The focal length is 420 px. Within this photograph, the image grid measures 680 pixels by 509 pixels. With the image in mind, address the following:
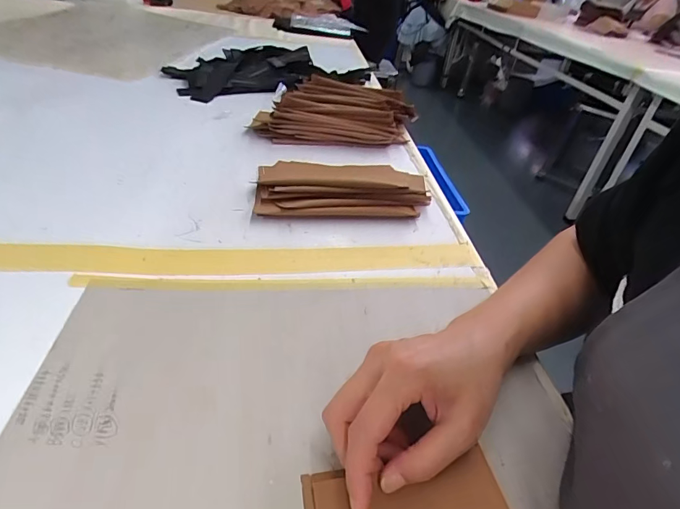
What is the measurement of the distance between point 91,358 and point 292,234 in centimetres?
22.7

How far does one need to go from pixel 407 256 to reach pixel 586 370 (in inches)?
9.09

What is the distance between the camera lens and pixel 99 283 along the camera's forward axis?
363 millimetres

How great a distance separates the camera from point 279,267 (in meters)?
0.413

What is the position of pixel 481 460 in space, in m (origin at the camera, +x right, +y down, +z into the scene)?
(0.084, 0.122, 0.248)

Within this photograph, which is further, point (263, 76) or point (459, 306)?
point (263, 76)

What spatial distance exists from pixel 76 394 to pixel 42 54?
100.7cm

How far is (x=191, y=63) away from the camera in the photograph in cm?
94.2

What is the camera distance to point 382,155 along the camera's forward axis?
0.659 metres

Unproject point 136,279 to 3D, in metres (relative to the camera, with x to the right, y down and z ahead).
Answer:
(-0.181, 0.022, 0.373)

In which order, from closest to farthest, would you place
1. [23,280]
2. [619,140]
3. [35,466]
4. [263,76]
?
[35,466] → [23,280] → [263,76] → [619,140]

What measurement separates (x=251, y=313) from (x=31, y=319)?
0.170 m

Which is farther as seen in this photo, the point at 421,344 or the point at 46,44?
the point at 46,44

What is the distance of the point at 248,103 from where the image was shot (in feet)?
2.855

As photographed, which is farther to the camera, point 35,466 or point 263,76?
point 263,76

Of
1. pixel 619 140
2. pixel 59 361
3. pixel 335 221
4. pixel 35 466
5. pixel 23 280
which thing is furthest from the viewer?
pixel 619 140

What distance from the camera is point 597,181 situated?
6.831 feet

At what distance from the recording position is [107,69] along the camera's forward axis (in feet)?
2.939

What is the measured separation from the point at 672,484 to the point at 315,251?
327 millimetres

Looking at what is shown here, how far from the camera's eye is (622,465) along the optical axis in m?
0.183

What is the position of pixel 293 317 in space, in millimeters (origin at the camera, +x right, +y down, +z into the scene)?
(-39, 53, 356)

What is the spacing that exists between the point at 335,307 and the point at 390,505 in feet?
0.544

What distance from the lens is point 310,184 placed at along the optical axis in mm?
491
